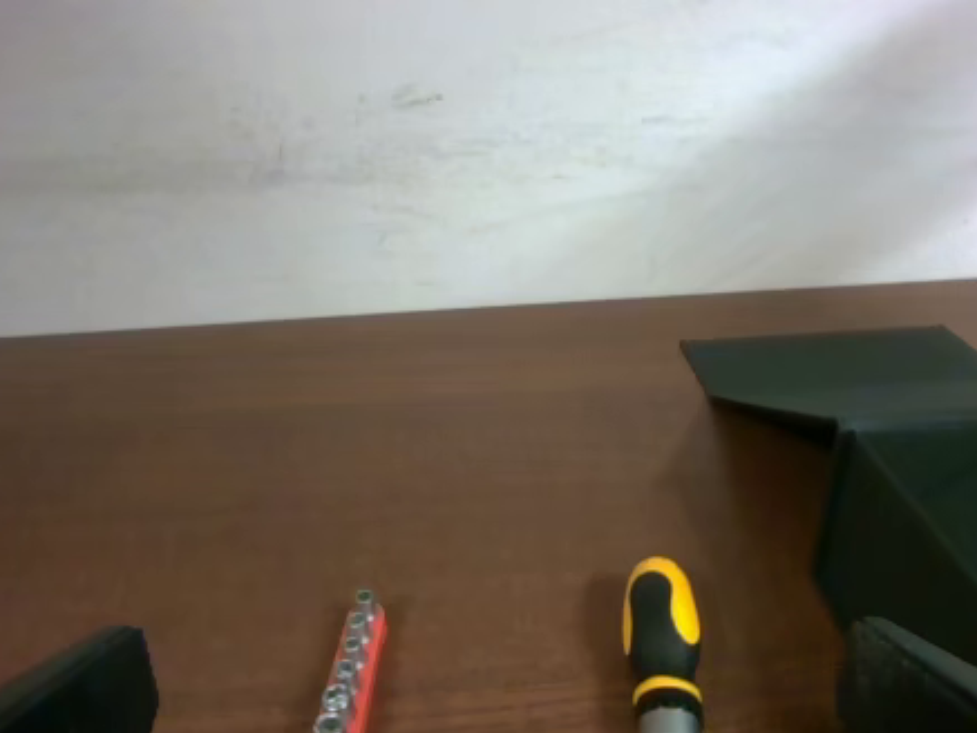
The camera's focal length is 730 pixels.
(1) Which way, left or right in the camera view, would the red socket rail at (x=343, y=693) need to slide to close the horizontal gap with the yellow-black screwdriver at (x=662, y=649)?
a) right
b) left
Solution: a
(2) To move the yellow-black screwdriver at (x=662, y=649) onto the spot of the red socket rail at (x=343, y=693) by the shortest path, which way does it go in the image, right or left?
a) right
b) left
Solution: b
